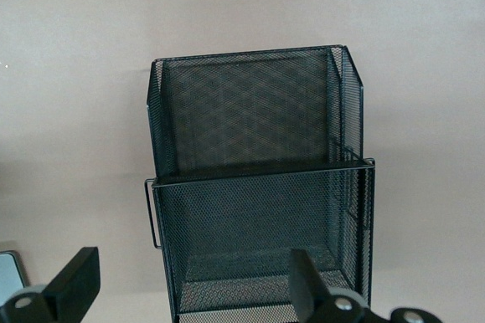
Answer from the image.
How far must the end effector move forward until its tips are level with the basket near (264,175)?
7 inches.
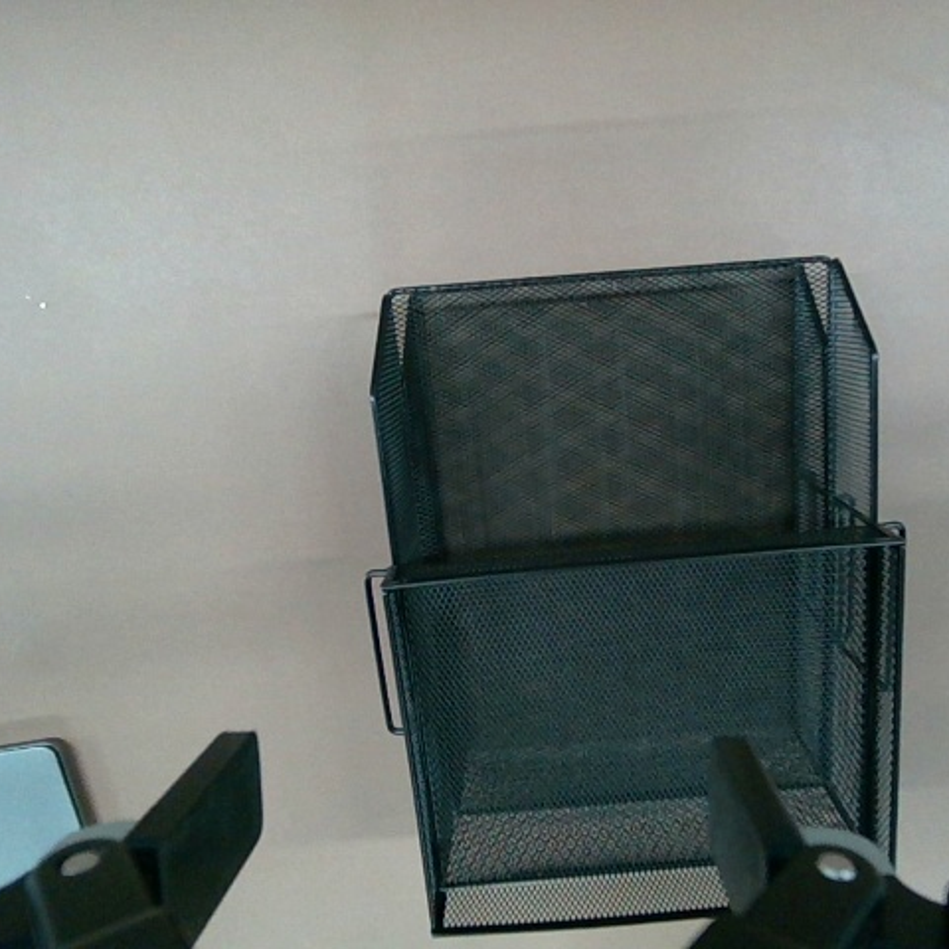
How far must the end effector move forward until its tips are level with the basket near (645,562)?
7 inches.
